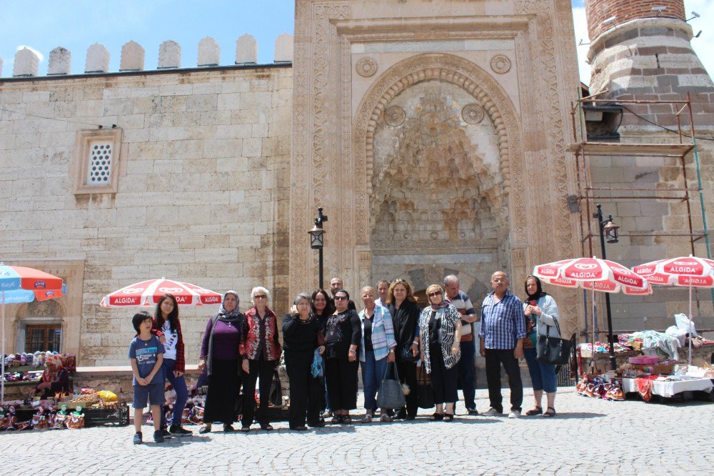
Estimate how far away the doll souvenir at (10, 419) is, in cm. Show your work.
Endpoints: (9, 404), (9, 430)
Actual span: about 30.7 cm
Span in the image = 430 - 404 = 26 px
Focal length: about 570 px
Depth = focal length * actual span / span in the image = 570 * 30.7 / 26 = 673.0 cm
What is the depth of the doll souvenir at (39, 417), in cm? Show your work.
Endpoints: (40, 407), (40, 429)
Actual span: about 27.1 cm
Span in the image = 429 - 407 = 22 px
Depth = focal length * actual span / span in the image = 570 * 27.1 / 22 = 702.1 cm
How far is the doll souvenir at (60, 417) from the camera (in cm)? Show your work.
Endpoints: (62, 405), (60, 429)
Actual span: about 28.3 cm
Span in the image = sqrt((62 - 60)^2 + (429 - 405)^2) = 24 px
Depth = focal length * actual span / span in the image = 570 * 28.3 / 24 = 672.1 cm
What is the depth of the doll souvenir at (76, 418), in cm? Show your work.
Endpoints: (76, 406), (76, 428)
Actual span: about 26.4 cm
Span in the image = 428 - 406 = 22 px
Depth = focal length * actual span / span in the image = 570 * 26.4 / 22 = 684.0 cm
